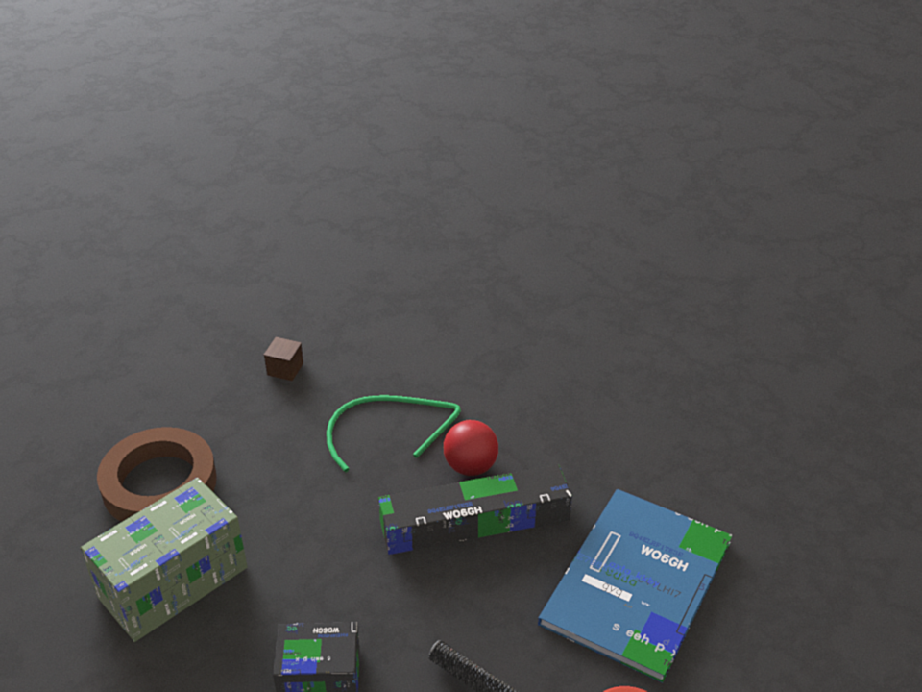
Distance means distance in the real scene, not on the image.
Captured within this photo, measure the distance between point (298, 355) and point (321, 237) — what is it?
25.7 centimetres

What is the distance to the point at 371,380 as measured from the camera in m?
1.272

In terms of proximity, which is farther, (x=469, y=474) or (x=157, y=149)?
(x=157, y=149)

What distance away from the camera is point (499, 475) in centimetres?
111.4

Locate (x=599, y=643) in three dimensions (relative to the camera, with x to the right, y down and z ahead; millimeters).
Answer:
(123, 263, 996)

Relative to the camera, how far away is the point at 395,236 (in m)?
1.481

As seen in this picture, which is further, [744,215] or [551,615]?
[744,215]

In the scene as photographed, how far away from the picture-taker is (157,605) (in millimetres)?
1007

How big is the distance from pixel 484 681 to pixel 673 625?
7.22 inches

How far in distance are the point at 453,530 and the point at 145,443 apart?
0.338m

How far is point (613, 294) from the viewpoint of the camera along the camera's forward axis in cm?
139.0

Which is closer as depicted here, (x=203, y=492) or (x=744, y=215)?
(x=203, y=492)

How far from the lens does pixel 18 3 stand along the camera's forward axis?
2017 millimetres

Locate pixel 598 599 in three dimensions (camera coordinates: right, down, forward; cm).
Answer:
(12.6, 23.2, 103.2)

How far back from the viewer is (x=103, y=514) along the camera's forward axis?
3.682 ft

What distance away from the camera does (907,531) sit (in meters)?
1.108

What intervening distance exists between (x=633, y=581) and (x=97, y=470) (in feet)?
1.832
